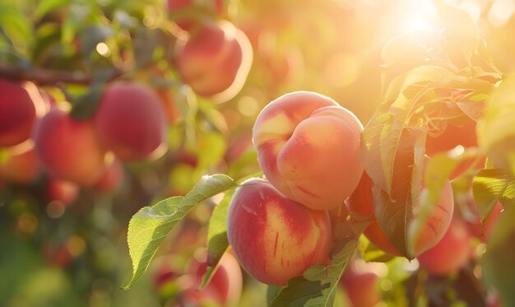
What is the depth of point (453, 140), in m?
1.121
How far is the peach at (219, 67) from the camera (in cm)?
142.3
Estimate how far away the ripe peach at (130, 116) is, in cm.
140.3
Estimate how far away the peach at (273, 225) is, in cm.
111.5
